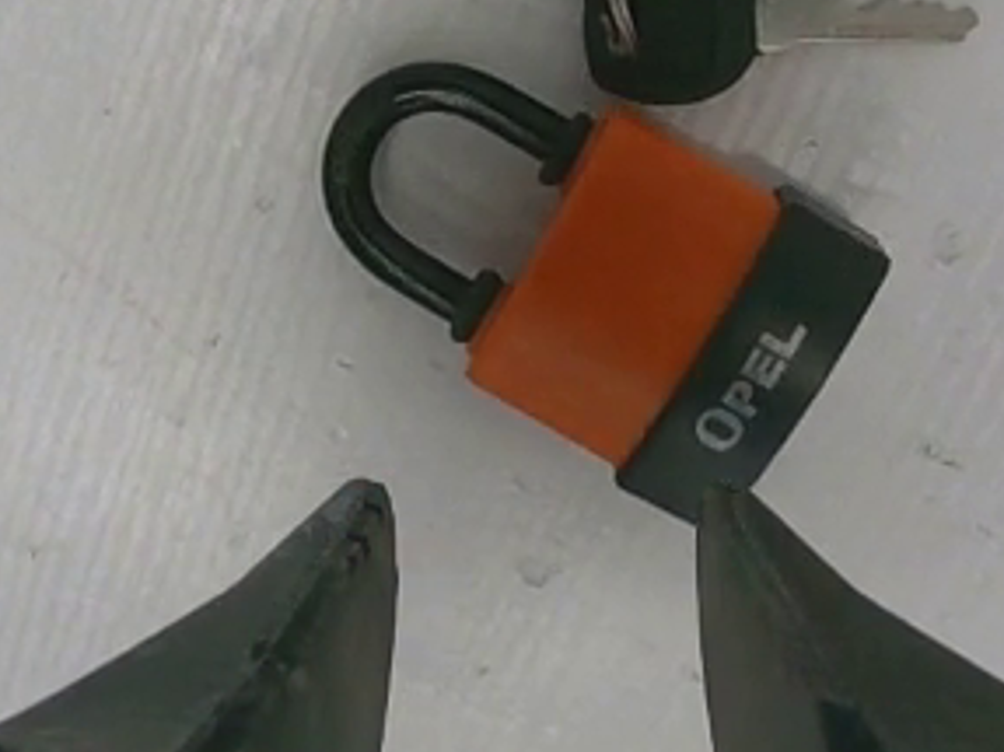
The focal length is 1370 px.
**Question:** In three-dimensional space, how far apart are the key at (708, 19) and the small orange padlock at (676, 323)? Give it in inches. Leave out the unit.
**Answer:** 1.6

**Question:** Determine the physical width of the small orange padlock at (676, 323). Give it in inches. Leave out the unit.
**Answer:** 1.6

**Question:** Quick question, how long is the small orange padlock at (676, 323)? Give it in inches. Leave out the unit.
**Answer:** 2.8

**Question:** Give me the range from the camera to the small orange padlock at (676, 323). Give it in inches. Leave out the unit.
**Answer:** 6.9

